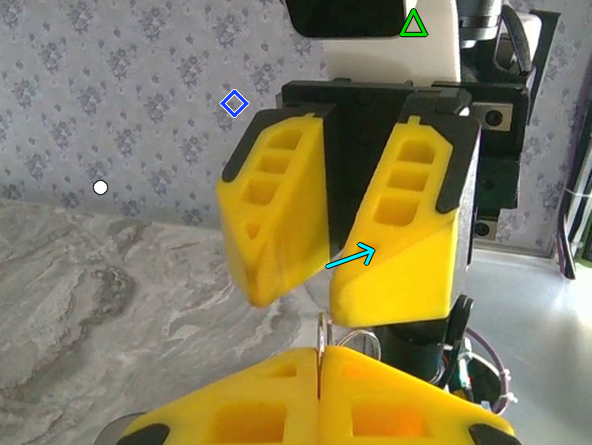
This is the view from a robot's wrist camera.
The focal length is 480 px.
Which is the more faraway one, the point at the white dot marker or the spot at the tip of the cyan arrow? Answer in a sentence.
From the camera's viewpoint, the farther of the point at the white dot marker and the spot at the tip of the cyan arrow is the point at the white dot marker.
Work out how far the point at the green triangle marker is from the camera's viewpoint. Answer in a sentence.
The depth of the point at the green triangle marker is 16.0 cm.
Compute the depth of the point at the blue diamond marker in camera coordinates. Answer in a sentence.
In camera coordinates, the point at the blue diamond marker has a depth of 74.6 cm.
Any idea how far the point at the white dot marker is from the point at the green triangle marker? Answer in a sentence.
From the point at the white dot marker to the point at the green triangle marker it is 79.7 cm.
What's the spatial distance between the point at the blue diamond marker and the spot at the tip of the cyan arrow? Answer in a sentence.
The spot at the tip of the cyan arrow lies at a distance from the point at the blue diamond marker of about 66.6 cm.
